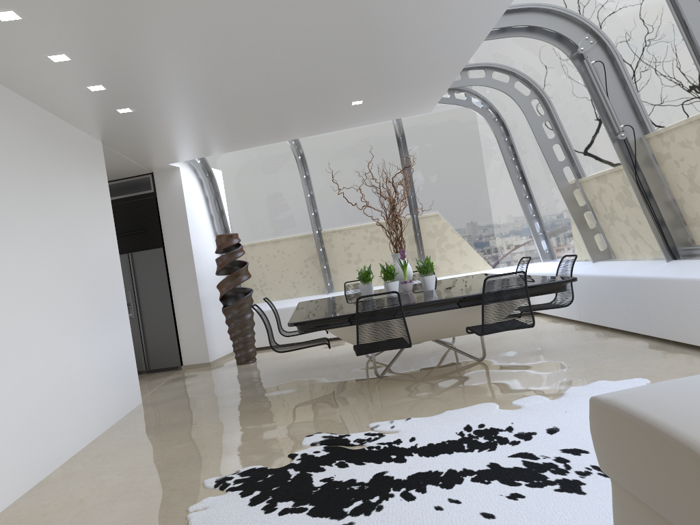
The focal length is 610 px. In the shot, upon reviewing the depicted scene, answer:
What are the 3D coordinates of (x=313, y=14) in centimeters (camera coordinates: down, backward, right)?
(-170, -415, -25)

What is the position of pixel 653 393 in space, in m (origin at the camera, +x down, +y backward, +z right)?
(0.25, -1.16, 0.58)

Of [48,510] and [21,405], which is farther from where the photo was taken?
[21,405]

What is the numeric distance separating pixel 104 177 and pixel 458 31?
4038mm

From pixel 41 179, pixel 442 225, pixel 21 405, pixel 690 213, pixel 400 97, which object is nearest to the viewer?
pixel 21 405

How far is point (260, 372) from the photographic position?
744cm

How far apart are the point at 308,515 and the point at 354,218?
6.86 meters

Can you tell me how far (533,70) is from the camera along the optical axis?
6938mm

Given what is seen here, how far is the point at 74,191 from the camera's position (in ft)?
18.6

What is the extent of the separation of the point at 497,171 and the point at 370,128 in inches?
78.5

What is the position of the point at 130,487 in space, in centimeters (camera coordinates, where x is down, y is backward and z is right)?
(141, -379, -137)

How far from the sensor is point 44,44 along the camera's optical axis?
398cm

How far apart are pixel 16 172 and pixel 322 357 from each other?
14.4ft

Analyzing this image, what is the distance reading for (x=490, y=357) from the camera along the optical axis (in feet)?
20.3

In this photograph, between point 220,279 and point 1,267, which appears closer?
point 1,267

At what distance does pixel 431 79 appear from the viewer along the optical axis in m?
6.22

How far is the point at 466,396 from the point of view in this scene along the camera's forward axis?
475 cm

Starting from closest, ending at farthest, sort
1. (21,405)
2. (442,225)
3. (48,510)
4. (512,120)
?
1. (48,510)
2. (21,405)
3. (512,120)
4. (442,225)

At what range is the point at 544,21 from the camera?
559cm

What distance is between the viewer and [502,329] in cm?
481

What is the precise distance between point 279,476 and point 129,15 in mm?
2942

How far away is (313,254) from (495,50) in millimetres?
4332
